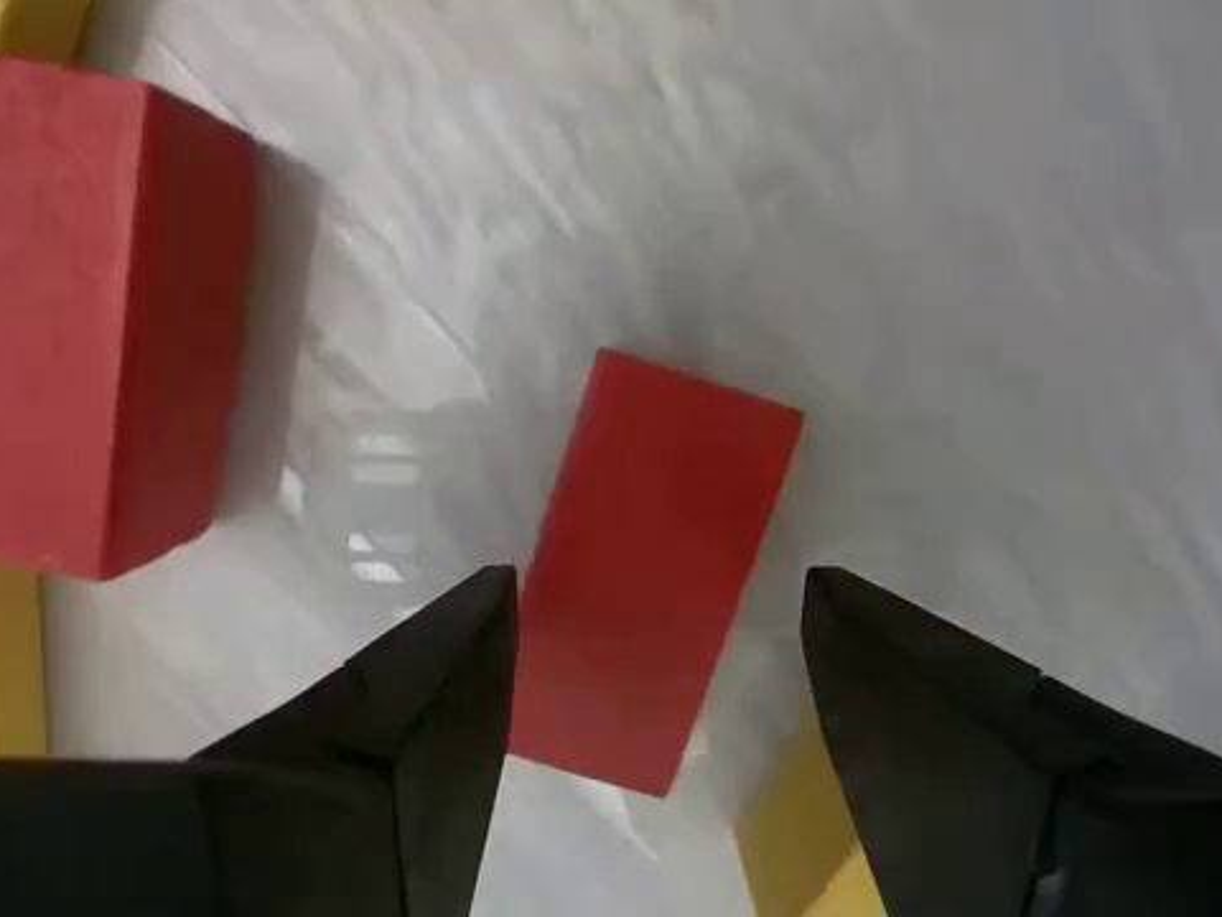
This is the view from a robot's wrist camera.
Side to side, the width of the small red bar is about 2.8 centimetres.
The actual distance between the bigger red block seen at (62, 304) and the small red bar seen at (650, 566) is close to 7.9 centimetres.
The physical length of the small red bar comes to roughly 5.8 centimetres.
